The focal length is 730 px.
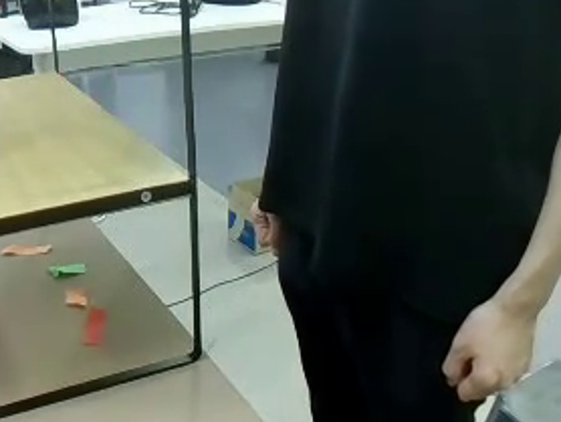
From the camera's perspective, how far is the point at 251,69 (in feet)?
16.18

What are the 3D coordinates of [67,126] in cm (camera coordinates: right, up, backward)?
(-19.3, 8.0, -64.4)

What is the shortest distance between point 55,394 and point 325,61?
0.41m

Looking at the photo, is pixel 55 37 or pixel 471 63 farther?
pixel 55 37

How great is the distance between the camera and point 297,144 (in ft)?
2.58

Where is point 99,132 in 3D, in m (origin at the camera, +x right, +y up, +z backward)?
(-0.156, 0.071, -0.621)

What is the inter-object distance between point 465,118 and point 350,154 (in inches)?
4.81

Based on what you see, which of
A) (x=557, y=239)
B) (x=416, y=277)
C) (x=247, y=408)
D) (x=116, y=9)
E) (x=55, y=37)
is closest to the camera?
(x=247, y=408)

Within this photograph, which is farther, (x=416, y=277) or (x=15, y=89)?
(x=15, y=89)

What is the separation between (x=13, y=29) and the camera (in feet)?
6.92

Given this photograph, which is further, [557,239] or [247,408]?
[557,239]

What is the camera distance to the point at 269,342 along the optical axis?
2040 millimetres

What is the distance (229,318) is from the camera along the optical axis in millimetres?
2151

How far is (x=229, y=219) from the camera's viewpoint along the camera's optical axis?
273.5 cm

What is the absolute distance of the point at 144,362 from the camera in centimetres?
58.6

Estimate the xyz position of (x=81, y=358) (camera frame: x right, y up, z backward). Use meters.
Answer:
(-0.166, -0.124, -0.585)

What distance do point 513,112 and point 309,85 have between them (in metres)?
0.23

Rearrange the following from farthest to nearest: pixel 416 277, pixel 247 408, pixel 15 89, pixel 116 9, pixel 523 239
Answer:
pixel 116 9 > pixel 15 89 > pixel 416 277 > pixel 523 239 > pixel 247 408

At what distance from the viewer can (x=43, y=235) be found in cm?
79.2

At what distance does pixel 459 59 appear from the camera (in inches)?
23.26

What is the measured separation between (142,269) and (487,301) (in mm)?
1864

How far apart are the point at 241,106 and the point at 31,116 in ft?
11.50

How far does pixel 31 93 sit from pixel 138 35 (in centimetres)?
129.4
